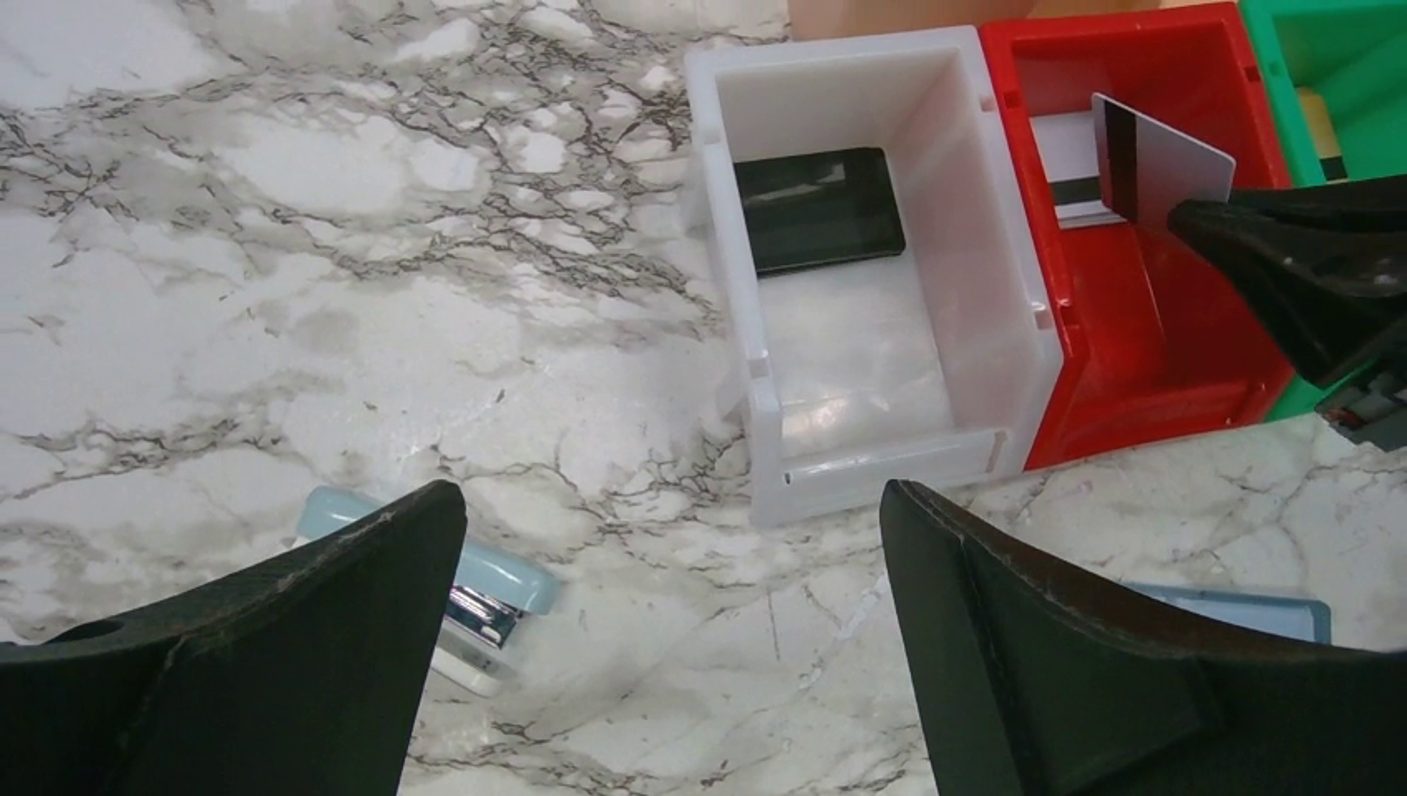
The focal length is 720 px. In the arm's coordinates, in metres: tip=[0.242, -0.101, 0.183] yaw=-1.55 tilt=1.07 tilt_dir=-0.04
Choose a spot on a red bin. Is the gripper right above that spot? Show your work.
Red bin: at (1150, 352)
Spot straight below the gripper: (646, 524)
Error right in the image ~ 0.251 m
Error up in the image ~ 0.084 m
Image right, in the arm's axes = (cos(yaw), sin(yaw)) = (cos(-1.55), sin(-1.55)) = (0.021, -1.000)
Image up, in the arm's axes = (-sin(yaw), cos(yaw)) = (1.000, 0.021)
Move = error right * image right + error up * image up = 0.251 * (0.021, -1.000) + 0.084 * (1.000, 0.021) = (0.089, -0.249) m
Goal = tip + move = (0.242, -0.101) + (0.089, -0.249) = (0.331, -0.350) m
Distance to move = sqrt(0.089**2 + (-0.249)**2) = 0.264 m
Lined up (within 0.02 m)? 0.264 >= 0.02, so no
